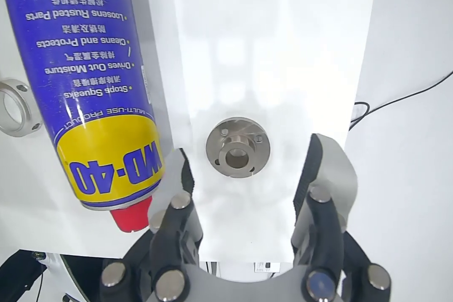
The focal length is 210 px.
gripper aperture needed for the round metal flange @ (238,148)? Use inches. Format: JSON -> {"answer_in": 2.2}
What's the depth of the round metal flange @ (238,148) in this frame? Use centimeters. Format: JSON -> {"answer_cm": 17.1}
